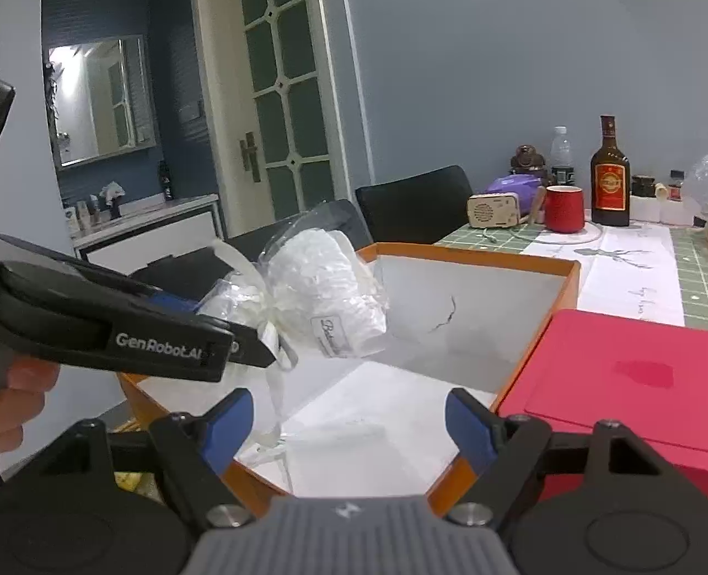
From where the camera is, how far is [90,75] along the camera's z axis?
1.722 m

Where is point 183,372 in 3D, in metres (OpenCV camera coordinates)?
(-0.055, 0.027, 0.124)

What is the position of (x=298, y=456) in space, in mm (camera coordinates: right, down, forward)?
(-44, 132, 304)

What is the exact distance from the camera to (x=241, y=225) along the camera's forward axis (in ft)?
6.506

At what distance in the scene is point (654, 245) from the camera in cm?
63.8

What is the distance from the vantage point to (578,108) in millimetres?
880

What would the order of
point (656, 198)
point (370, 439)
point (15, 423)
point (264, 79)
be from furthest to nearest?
point (264, 79) > point (656, 198) > point (370, 439) > point (15, 423)

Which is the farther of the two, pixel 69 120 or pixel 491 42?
pixel 69 120

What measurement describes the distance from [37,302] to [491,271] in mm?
340

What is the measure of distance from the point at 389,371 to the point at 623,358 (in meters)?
0.261

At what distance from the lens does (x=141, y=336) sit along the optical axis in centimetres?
11.0

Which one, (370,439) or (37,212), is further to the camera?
(37,212)

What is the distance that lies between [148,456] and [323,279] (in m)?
0.125

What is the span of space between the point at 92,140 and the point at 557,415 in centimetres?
240.9

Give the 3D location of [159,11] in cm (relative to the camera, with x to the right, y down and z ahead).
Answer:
(-109.9, -157.9, 177.1)

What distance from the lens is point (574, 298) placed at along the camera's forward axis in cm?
29.5

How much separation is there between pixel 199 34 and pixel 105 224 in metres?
1.034

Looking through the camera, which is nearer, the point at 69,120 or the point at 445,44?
the point at 445,44

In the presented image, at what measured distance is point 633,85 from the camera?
2.497ft

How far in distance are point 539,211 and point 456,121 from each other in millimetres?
429

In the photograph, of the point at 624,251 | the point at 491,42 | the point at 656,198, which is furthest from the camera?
the point at 491,42

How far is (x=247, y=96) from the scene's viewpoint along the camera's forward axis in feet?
5.811

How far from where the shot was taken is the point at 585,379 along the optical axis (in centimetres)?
15.8
